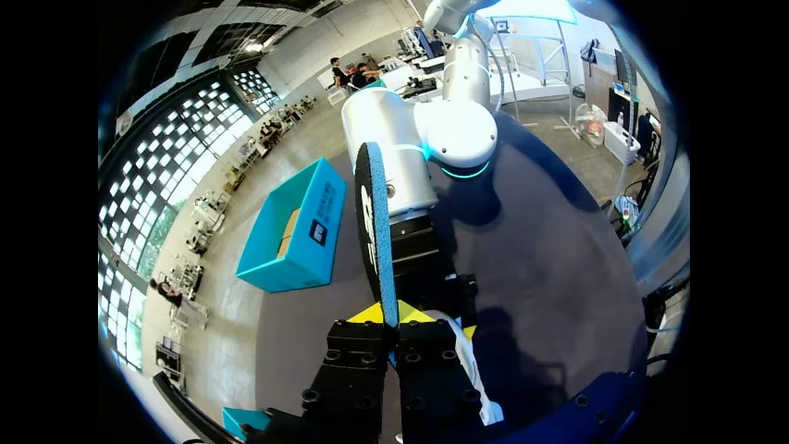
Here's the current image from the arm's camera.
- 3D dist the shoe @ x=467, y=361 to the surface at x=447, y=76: 45.8 centimetres.
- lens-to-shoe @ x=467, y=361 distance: 17.2 centimetres.
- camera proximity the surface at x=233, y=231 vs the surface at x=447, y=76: The surface at x=447, y=76.
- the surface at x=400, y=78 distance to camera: 295.4 centimetres.
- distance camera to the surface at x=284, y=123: 696.2 centimetres.
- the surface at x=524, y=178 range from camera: 36.5 centimetres.
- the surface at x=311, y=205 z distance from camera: 46.3 centimetres.
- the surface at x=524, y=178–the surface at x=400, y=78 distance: 376.2 centimetres.
